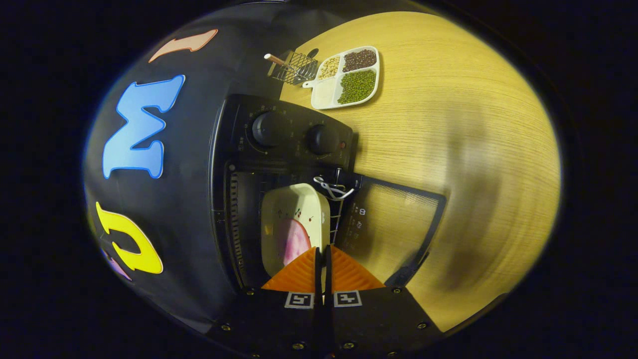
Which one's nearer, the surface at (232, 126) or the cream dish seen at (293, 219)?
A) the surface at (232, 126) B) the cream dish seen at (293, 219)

A

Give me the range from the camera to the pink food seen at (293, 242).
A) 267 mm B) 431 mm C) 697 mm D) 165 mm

D

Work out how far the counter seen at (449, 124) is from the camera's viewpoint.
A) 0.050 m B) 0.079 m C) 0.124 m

C

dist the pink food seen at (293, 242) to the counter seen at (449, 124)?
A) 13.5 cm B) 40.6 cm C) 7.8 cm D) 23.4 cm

D

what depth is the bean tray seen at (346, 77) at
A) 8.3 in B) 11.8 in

A

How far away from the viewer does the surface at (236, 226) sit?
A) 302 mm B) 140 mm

B

